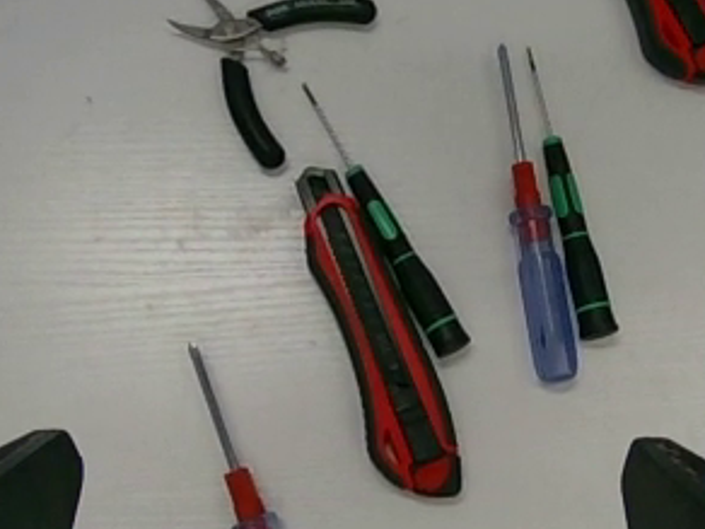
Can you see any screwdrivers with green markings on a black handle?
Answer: Yes, there are screwdrivers with black handles and green markings.
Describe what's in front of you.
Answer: Several hand tools, including screwdrivers, a utility knife and a pair of pliers, are spread out on a pale surface.
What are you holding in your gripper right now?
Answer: Nothing, the gripper is empty.
Check: the red-and-black utility knife at (382,334) nearer than 80 cm to camera? (yes/no)
Answer: yes
